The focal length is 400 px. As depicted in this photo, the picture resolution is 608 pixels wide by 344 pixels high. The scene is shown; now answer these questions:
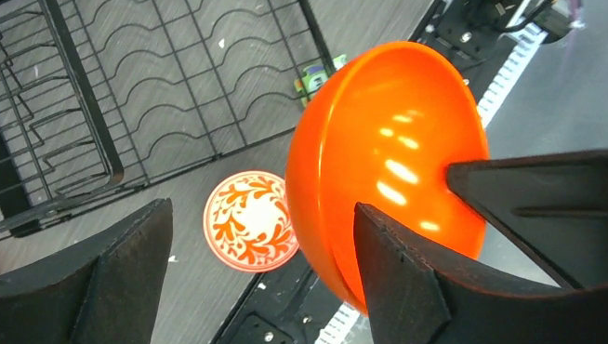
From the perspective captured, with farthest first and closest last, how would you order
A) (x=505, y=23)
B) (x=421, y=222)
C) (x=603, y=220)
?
(x=505, y=23) → (x=421, y=222) → (x=603, y=220)

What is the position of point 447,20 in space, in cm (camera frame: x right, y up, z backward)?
(17.1, 18.1, -49.0)

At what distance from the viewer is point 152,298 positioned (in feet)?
0.37

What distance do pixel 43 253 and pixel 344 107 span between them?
0.49m

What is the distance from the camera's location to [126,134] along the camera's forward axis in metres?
0.47

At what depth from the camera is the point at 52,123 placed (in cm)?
46.9

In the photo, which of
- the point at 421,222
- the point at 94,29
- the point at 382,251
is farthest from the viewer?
the point at 94,29

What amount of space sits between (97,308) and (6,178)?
0.48 m

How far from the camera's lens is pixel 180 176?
498mm

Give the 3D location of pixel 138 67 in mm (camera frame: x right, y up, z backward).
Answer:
(-200, 127, -465)

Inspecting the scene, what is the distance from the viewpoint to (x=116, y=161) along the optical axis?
257 mm

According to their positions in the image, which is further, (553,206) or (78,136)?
(78,136)

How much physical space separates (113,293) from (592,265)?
17.4 cm

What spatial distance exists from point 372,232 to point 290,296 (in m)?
0.43

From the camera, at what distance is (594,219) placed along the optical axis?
0.17 meters

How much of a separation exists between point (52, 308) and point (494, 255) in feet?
1.79

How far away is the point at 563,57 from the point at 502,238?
0.769 ft

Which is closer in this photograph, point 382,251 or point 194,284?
point 382,251

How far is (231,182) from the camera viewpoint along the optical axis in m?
0.46

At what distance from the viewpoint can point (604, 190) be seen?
0.535 feet

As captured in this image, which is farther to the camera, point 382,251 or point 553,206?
point 553,206

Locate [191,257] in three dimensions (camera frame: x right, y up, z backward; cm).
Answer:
(-14.5, -10.9, -50.7)

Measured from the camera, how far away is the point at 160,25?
0.46m
